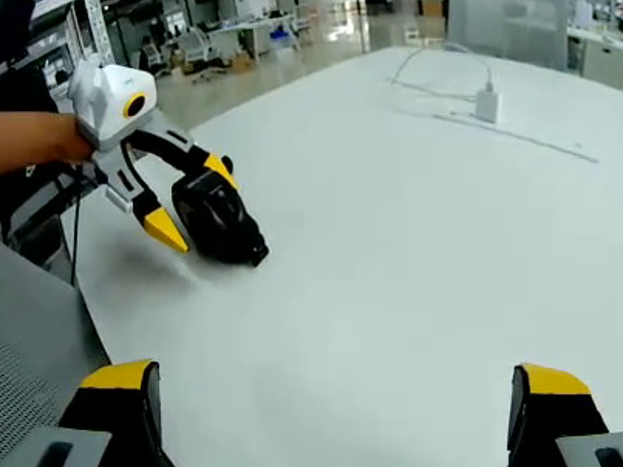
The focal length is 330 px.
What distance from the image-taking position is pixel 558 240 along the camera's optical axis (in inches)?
10.24

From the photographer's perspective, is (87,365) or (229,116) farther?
(229,116)

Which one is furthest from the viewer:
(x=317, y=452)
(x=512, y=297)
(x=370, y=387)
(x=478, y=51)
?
(x=478, y=51)

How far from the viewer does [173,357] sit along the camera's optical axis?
0.249 m

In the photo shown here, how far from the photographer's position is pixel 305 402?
0.680 feet

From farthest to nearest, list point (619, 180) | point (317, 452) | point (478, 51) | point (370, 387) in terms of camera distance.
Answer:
point (478, 51) → point (619, 180) → point (370, 387) → point (317, 452)

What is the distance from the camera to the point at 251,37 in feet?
12.861

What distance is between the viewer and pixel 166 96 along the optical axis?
353.8 centimetres

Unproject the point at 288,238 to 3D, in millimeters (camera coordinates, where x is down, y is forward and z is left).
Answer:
(6, 336, 24)

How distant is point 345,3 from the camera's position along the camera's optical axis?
4522mm

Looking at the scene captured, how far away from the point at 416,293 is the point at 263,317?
129mm

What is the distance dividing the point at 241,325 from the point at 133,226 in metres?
0.255

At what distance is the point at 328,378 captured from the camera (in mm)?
219

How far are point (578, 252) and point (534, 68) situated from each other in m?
0.732

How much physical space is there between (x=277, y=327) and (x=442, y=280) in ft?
0.470

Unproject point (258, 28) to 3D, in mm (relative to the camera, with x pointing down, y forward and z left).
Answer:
(-2836, 3903, 794)

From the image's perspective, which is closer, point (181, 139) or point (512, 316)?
point (512, 316)

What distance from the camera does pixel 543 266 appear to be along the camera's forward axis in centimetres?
24.4

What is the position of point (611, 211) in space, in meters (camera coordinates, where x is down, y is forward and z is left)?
(-0.017, 0.267, -0.353)

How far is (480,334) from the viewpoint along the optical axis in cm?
21.7

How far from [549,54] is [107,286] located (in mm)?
1293

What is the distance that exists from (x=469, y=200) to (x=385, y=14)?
5.483 m

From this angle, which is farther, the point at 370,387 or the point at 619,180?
the point at 619,180
